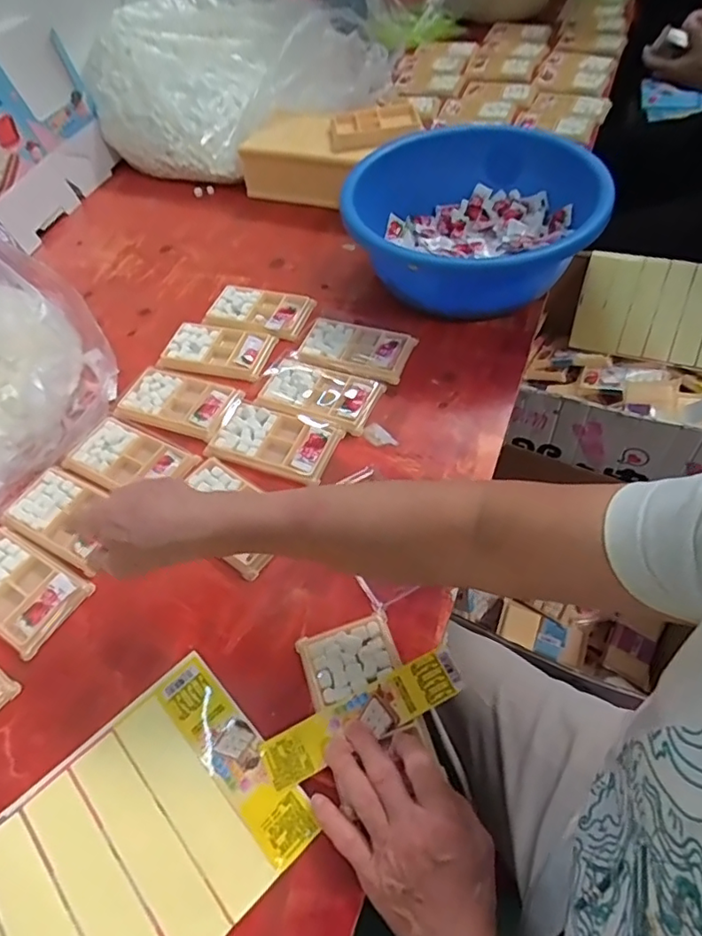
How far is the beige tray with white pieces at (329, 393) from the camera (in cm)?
64.9
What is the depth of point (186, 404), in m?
0.650
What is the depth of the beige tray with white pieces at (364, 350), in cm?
69.0
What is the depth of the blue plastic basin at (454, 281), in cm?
72.3
